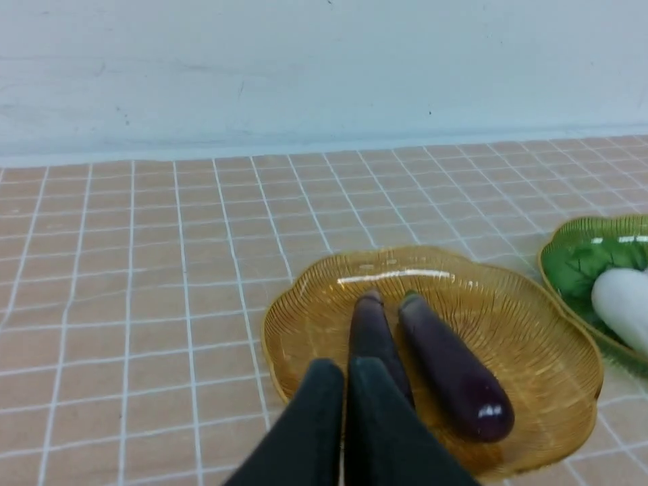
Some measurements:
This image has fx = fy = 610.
1. Pick the nearer of the green plate at column 580, row 271 and the amber plate at column 547, row 364.
The amber plate is nearer the lens.
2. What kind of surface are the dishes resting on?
They are resting on a beige tiled surface with pale grout lines.
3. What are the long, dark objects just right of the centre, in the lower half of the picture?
They look like two dark purple eggplants.
4. The spot at pixel column 249, row 444 vs the spot at pixel column 239, row 58: is the first one farther from the camera? True or false?
False.
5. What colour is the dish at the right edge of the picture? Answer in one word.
Green
